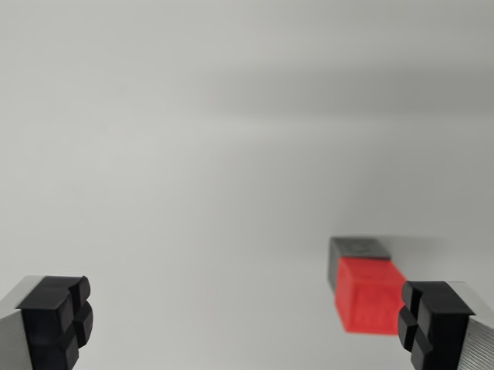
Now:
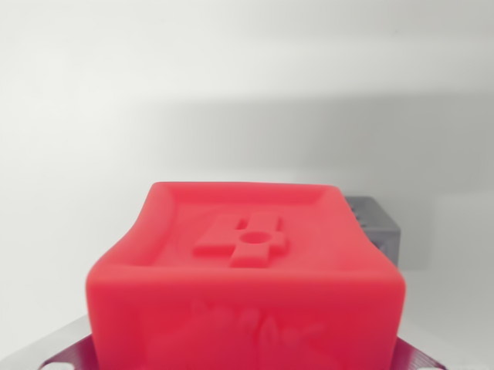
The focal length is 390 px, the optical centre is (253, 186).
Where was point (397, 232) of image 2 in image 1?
[388, 252]
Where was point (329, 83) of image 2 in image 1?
[352, 177]
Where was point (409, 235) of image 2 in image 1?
[395, 256]
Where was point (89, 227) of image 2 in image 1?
[223, 249]
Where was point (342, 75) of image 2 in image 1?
[359, 173]
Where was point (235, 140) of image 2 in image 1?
[303, 204]
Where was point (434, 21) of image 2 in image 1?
[404, 149]
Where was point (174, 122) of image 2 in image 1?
[273, 195]
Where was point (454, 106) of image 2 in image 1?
[416, 189]
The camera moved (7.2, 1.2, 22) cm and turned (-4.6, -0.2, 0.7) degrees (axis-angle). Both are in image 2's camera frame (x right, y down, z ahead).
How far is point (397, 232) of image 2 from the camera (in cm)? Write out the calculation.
Same point in image 1: (388, 252)
Lens distortion: small
With the camera's turn undone = (388, 252) rotated by (4.6, 0.2, -0.7) degrees = (389, 219)
Shift in y = 219 - 232 = -13 px
Pixels from centre = 219 - 186 = 33 px
Depth = (focal length × move down - pixels from centre × move ahead) / shift = (390 × 1.2 - 33 × 22) / (-13) = (468 - 726) / (-13) = -258 / (-13) = 19.8 cm
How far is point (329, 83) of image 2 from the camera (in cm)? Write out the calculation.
Same point in image 1: (352, 177)
Lens distortion: small
With the camera's turn undone = (352, 177) rotated by (4.6, 0.2, -0.7) degrees = (354, 144)
Shift in y = 144 - 83 = 61 px
Pixels from centre = 144 - 186 = -42 px
Depth = (focal length × move down - pixels from centre × move ahead) / shift = (390 × 1.2 - (-42) × 22) / 61 = (468 - (-924)) / 61 = 1392 / 61 = 22.8 cm
